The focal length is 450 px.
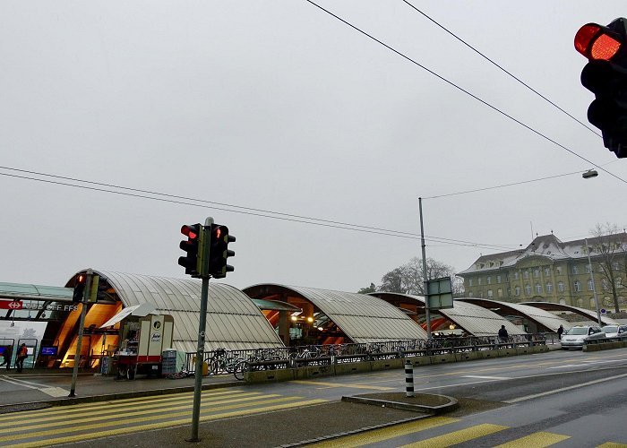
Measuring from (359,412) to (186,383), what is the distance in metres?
8.91

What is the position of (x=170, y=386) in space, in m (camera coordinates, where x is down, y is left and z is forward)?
(5.71, 5.01, 15.80)

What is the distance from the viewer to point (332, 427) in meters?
8.62

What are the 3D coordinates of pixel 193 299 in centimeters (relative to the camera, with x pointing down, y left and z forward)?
(513, 817, 3053)

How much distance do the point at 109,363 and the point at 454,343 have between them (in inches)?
922

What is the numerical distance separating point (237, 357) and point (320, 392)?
891 cm

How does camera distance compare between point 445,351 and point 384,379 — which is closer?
point 384,379

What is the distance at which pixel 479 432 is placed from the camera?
26.1 feet

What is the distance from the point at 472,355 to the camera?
3061 cm

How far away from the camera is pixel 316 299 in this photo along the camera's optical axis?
37.1m

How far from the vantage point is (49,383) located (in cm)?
1812

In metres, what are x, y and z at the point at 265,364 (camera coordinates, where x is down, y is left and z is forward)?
(5.80, 1.98, 18.61)

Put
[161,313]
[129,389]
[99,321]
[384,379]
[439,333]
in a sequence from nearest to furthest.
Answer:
[129,389] → [384,379] → [161,313] → [99,321] → [439,333]

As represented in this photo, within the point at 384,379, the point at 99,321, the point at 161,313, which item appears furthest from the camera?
the point at 99,321

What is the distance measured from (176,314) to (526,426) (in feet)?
75.1

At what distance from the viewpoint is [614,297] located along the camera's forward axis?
76000 millimetres

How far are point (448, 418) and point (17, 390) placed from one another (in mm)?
14878

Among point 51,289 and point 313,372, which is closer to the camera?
point 313,372

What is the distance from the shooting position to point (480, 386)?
1398cm

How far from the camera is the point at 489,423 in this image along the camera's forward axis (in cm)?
867

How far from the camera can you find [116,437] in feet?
26.9

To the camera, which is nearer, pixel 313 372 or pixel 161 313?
pixel 313 372

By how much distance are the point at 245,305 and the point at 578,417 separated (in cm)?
2595
